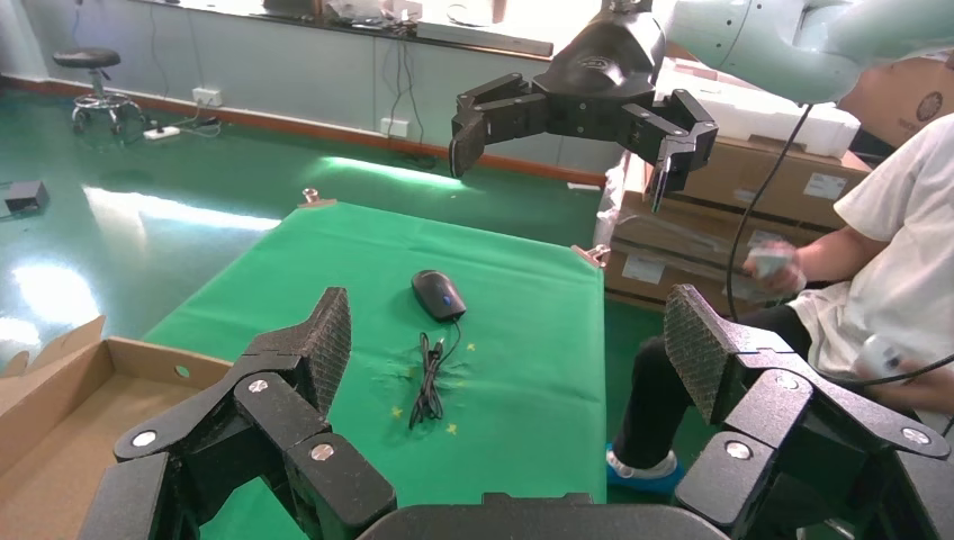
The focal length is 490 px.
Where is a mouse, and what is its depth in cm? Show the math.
Pixel: (439, 296)
Edges: (422, 305), (455, 285)
Apparent size = √((455 - 422)² + (305 - 285)²) = 39 px
Physical size ≈ 5.8 cm
Distance = focal length · physical size / apparent size = 490 · 5.8 / 39 = 72.9 cm
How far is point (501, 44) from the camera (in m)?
2.863
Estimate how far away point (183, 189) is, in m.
2.614
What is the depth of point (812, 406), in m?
0.106
